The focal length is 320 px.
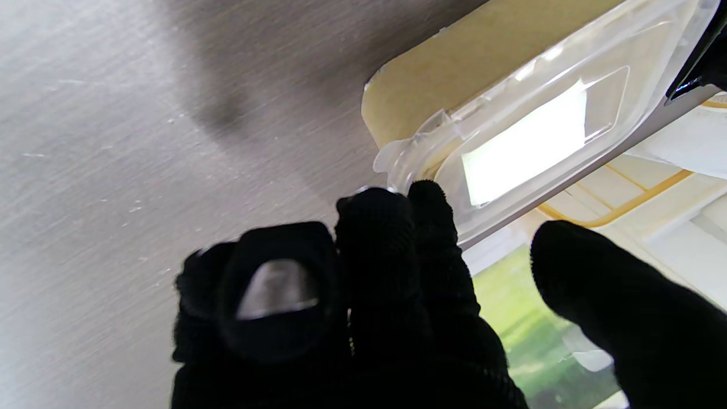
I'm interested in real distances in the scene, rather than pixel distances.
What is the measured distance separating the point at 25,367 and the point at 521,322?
1.407 ft

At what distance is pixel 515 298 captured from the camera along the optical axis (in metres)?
0.373

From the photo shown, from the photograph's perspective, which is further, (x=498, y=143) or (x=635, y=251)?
(x=635, y=251)

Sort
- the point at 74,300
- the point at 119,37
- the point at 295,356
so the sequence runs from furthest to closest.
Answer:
the point at 74,300, the point at 119,37, the point at 295,356

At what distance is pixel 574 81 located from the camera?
139 mm

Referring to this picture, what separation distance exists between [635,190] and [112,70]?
0.535 meters

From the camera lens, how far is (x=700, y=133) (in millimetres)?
409

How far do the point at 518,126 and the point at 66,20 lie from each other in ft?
0.557

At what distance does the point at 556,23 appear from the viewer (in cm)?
13.0

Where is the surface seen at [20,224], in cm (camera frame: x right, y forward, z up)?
(-14.4, 13.3, -0.8)

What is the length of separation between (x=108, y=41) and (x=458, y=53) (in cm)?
13.2

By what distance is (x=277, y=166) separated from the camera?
177 millimetres

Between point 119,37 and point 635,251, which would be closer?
point 119,37

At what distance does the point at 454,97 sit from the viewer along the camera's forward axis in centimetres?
12.8

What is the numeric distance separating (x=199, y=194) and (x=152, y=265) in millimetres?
63

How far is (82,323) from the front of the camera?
20.0 centimetres

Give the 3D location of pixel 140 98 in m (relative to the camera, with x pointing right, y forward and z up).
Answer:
(-0.084, 0.119, 0.040)

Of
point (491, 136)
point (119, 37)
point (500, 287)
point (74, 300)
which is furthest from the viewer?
point (500, 287)

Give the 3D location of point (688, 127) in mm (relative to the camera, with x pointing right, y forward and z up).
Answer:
(447, 422, 105)

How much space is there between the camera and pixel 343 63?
14.8 cm

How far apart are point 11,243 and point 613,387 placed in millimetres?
452

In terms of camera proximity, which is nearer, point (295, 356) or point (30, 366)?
point (295, 356)

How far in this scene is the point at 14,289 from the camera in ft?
0.513
